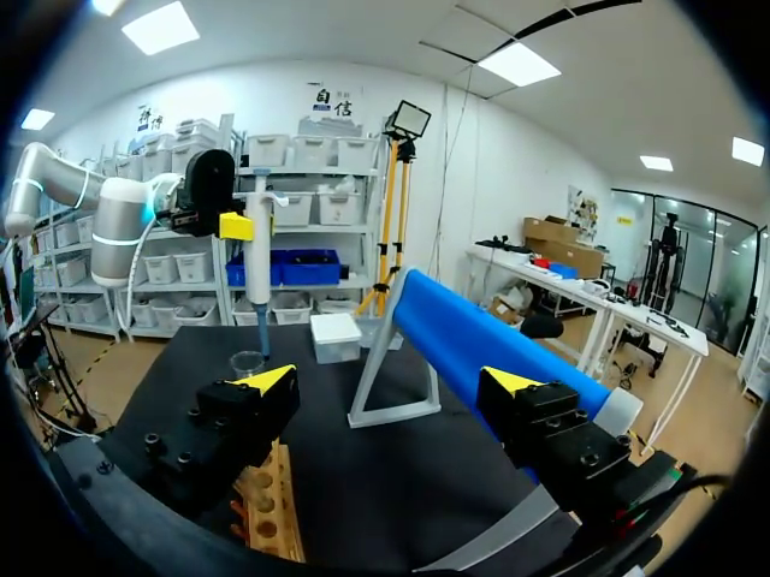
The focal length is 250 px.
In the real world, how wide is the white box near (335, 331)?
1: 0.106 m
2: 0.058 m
1
